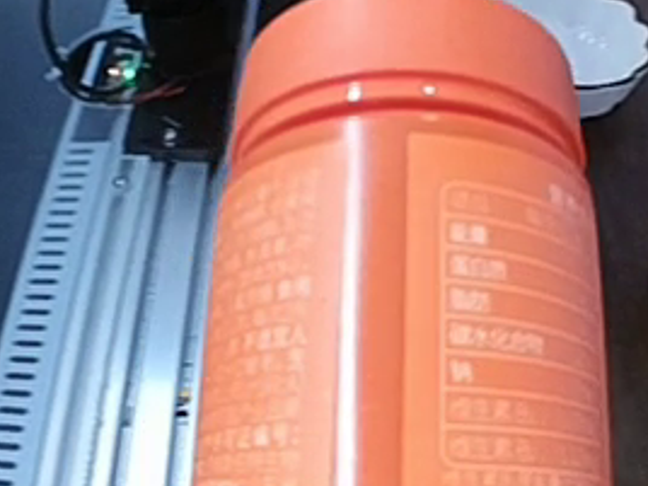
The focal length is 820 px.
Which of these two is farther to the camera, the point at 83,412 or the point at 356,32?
the point at 83,412

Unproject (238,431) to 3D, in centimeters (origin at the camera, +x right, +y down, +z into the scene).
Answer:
(-0.9, 2.0, 8.4)

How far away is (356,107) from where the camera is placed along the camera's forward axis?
0.092m

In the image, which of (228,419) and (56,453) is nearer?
(228,419)

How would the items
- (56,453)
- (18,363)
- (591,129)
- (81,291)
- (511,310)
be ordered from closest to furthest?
(511,310), (56,453), (18,363), (81,291), (591,129)

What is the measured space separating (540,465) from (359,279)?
0.086 feet

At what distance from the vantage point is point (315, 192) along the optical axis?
0.296 ft

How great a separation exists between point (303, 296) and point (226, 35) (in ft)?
1.747

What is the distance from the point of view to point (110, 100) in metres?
0.577

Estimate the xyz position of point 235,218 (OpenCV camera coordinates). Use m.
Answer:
(-0.011, -0.003, 0.099)

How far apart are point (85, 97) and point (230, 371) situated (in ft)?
1.751

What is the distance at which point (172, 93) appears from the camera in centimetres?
57.1

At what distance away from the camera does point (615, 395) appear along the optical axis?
0.435m

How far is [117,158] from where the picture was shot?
54.9 cm

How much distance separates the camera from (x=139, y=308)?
1.558ft

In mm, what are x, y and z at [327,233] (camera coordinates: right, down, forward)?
(0, -1, 87)

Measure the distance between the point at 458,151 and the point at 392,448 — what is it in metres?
0.033

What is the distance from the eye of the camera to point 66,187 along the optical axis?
1.748 feet

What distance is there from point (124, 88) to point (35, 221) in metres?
0.131

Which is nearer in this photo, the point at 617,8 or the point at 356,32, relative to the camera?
the point at 356,32

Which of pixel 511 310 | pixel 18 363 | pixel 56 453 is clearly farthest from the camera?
pixel 18 363

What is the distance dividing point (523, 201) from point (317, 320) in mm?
26

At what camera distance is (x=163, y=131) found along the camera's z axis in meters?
0.554
